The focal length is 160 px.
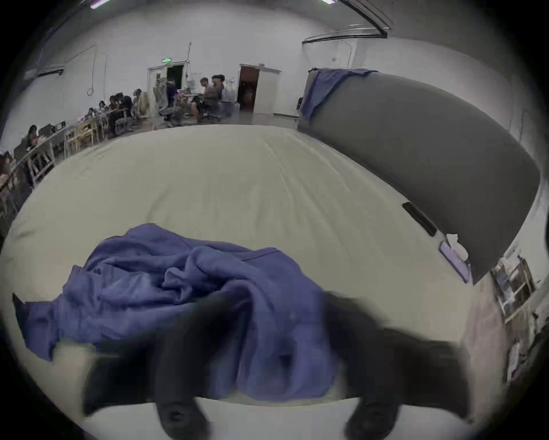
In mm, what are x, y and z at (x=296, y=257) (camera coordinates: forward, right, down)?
(250, 34, 58)

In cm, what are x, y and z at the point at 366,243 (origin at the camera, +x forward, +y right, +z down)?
(30.0, 19.0, 4.8)

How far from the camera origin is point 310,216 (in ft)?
1.10

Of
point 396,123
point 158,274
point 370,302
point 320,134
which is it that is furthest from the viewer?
point 320,134

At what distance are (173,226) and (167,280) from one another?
0.17 meters

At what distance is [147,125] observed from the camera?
303.8cm

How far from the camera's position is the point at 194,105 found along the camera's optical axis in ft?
9.20

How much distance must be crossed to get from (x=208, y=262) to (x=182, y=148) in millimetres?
606

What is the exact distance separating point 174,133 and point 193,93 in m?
3.38

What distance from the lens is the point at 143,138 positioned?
644 millimetres

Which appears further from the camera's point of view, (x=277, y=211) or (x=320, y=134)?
(x=320, y=134)

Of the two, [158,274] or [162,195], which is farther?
[162,195]

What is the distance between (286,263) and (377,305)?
0.17 metres

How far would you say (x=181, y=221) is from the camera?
0.26 m

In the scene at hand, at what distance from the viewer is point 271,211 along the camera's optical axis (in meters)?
0.33

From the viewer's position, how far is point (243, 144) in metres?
0.63

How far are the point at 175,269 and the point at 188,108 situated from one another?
4179 millimetres

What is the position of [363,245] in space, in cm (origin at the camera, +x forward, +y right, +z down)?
(29.6, 17.9, 4.9)

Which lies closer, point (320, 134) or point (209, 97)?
point (320, 134)

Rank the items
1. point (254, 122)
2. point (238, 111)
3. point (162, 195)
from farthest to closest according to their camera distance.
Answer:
point (238, 111) > point (254, 122) > point (162, 195)

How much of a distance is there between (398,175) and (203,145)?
82.1 cm

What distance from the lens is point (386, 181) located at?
61.3 centimetres

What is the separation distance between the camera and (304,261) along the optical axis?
0.810ft
